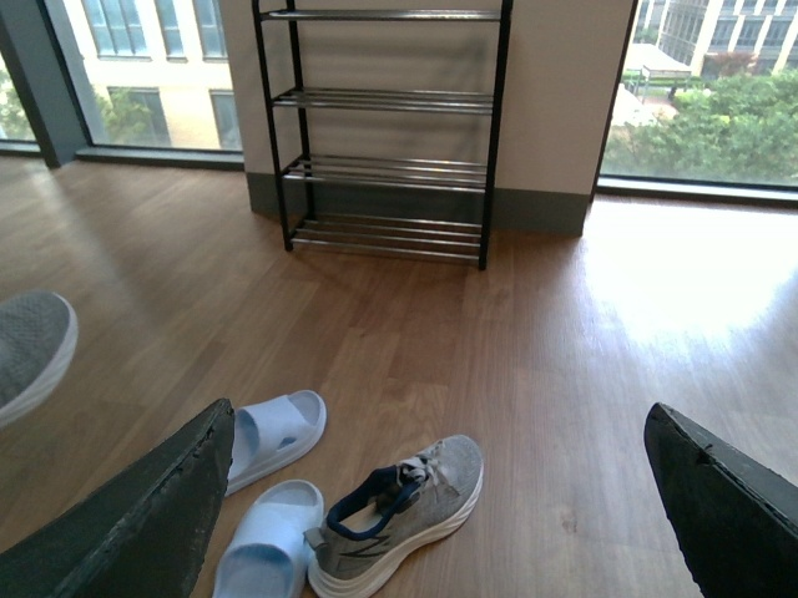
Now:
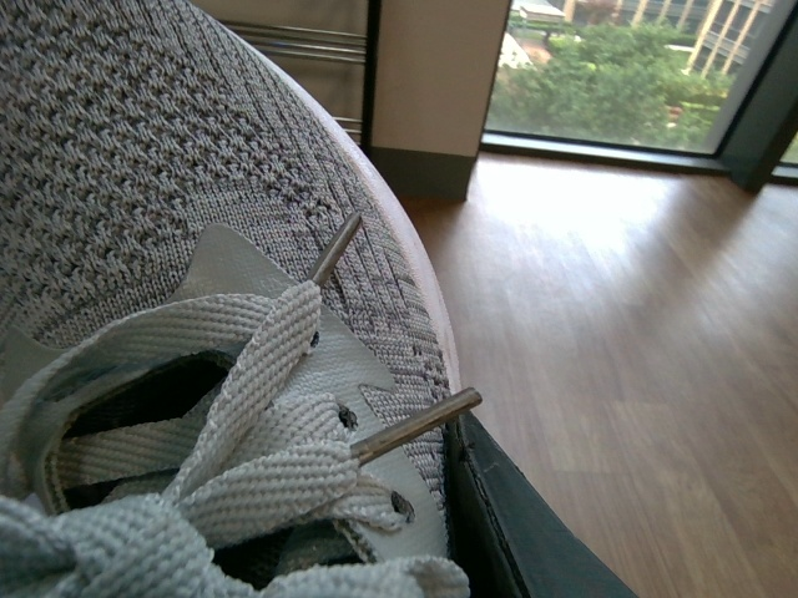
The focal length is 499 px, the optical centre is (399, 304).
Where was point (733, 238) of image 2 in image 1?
out of view
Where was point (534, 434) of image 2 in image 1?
hidden
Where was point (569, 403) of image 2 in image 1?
hidden
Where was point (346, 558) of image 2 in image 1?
on the gripper
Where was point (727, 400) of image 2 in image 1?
out of view
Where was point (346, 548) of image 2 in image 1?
on the gripper
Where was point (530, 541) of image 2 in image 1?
on the gripper
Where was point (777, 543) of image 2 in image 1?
out of view
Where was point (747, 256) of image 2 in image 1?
out of view
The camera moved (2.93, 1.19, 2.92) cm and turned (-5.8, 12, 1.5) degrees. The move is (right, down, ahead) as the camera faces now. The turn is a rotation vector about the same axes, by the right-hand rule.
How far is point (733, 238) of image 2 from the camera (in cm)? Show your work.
Match in image 1: out of view, so can't triangulate
Depth by eye ~ 127.4 cm
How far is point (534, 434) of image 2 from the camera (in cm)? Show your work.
Match in image 1: hidden, so can't triangulate
Depth by eye ~ 70.3 cm
